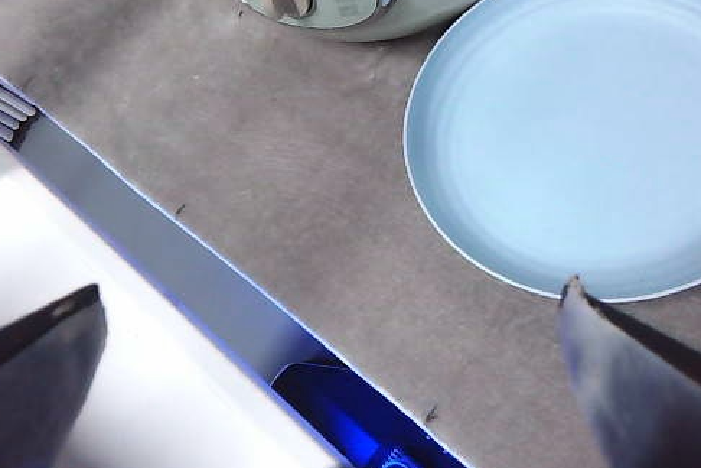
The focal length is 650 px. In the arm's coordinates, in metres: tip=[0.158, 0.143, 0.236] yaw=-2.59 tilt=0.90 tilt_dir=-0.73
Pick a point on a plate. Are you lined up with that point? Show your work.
Plate: at (597, 129)
Going straight down, the gripper lands at: (484, 428)
Error right in the picture ≈ 0.079 m
Error up in the picture ≈ 0.150 m
Picture right, in the arm's axes = (cos(yaw), sin(yaw)) = (cos(-2.59), sin(-2.59)) = (-0.852, -0.524)
Picture up, in the arm's axes = (-sin(yaw), cos(yaw)) = (0.524, -0.852)
Move = error right × picture right + error up × picture up = 0.079 × (-0.852, -0.524) + 0.150 × (0.524, -0.852) = (0.011, -0.169) m
New position = tip + move = (0.158, 0.143) + (0.011, -0.169) = (0.169, -0.026) m
Length of the move = √(0.011² + (-0.169)²) = 0.169 m
Lined up (within 0.02 m)? 0.169 ≥ 0.02, so no
